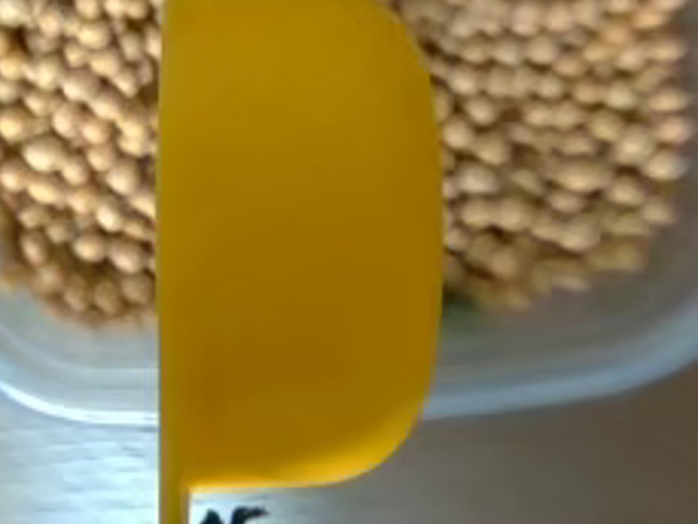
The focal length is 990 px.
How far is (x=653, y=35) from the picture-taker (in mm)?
195

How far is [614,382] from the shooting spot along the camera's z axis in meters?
0.192

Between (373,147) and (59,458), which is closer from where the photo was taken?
(373,147)

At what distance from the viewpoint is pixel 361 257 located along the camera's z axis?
10.5 cm

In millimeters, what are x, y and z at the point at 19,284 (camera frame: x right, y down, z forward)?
(-66, 5, 191)

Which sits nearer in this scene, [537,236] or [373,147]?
[373,147]

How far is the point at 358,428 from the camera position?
10.4cm

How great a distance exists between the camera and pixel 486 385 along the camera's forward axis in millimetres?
190

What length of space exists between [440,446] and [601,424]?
41 millimetres

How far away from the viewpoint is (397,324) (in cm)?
10.7

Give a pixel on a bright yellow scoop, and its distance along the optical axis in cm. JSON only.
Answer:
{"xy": [300, 236], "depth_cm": 10.2}

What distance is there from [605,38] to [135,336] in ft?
0.347

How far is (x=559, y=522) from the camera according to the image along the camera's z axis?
0.930 ft

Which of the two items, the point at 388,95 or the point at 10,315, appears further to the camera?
the point at 10,315

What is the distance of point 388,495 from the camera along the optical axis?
0.911 feet

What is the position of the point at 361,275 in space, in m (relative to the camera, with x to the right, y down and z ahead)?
(0.001, 0.001, 0.104)

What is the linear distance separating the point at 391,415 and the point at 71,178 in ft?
0.366
